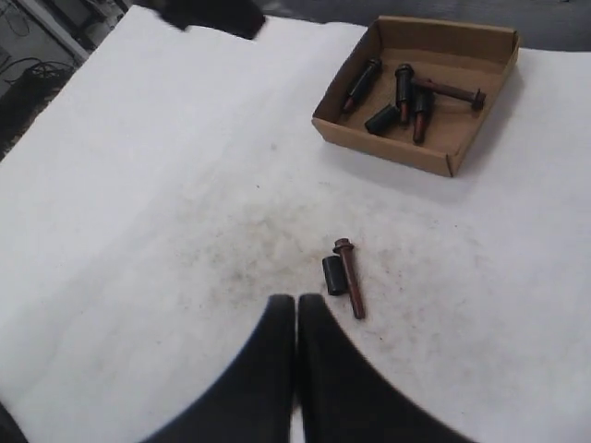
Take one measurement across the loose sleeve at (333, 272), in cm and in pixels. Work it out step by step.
Real size ≈ 3.7 cm
Edge pixels: (330, 255), (339, 295)
Size in pixels = sqrt((339 - 330)^2 + (295 - 255)^2) = 41 px
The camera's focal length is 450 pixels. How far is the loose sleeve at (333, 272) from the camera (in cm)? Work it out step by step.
Depth = focal length * real size / size in pixels = 450 * 3.7 / 41 = 40.6 cm
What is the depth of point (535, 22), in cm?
48.2
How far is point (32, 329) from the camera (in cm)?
54.4
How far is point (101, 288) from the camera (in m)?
0.533
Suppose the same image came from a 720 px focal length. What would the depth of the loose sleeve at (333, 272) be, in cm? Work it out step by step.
Depth = focal length * real size / size in pixels = 720 * 3.7 / 41 = 65.0 cm
